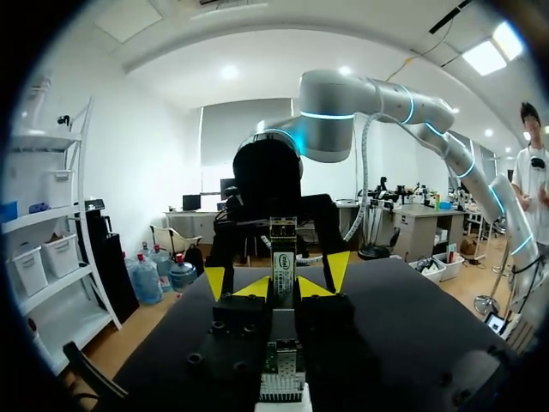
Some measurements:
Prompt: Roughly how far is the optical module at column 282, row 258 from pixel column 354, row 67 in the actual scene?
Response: 8.1 ft

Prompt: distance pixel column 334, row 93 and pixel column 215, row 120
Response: 10.3 ft

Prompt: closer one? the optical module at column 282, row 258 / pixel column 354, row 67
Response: the optical module at column 282, row 258

